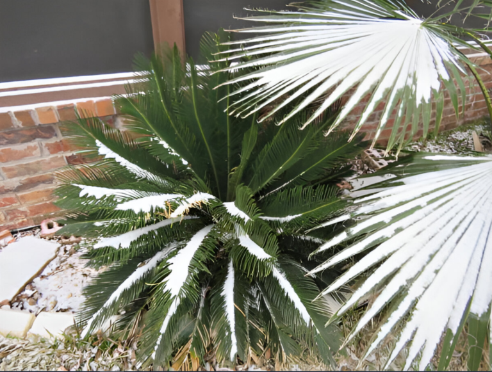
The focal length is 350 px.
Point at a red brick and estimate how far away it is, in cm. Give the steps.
Position in the image: (60, 146)
Opposite edges: (42, 146), (85, 147)
Apparent size = √((85 − 42)² + (147 − 146)²) = 43 px
True size ≈ 19.0 cm
Distance = focal length × true size / apparent size = 350 × 19.0 / 43 = 154.7 cm
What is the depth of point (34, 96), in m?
1.493
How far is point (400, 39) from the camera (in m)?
1.034
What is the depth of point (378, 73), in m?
0.959
